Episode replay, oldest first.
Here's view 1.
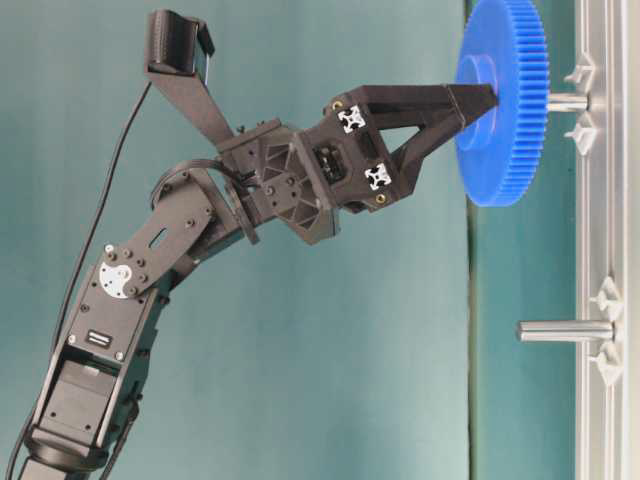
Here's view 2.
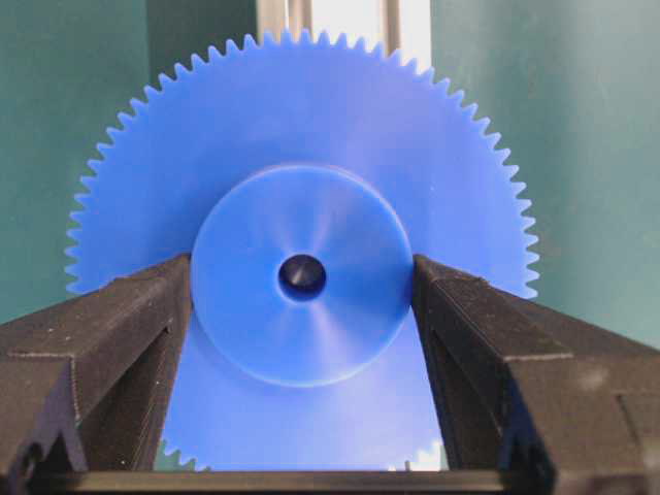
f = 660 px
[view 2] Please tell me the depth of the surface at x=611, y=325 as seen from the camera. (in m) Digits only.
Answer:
0.24
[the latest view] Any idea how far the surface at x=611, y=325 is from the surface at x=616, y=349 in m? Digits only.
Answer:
0.16
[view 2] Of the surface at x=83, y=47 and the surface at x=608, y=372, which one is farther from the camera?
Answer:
surface at x=83, y=47
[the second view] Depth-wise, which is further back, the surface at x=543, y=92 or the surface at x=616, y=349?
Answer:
surface at x=543, y=92
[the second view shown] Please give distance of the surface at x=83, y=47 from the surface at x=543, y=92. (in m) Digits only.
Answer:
0.17
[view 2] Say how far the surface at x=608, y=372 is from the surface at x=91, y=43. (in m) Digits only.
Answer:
0.19
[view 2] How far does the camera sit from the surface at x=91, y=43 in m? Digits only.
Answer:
0.22
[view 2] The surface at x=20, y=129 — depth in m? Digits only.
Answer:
0.22
